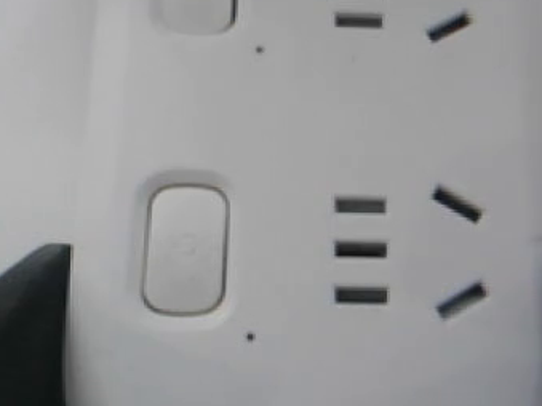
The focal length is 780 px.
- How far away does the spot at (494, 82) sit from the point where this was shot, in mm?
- Its depth is about 106 mm.
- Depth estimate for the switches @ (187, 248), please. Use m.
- Roughly 0.102 m from the viewpoint.
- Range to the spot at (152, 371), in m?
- 0.100 m, roughly.
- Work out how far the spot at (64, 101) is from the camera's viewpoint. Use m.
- Depth: 0.140 m.
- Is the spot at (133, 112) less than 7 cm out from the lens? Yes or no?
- no
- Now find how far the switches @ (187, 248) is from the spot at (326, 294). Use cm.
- It's about 1.9 cm.
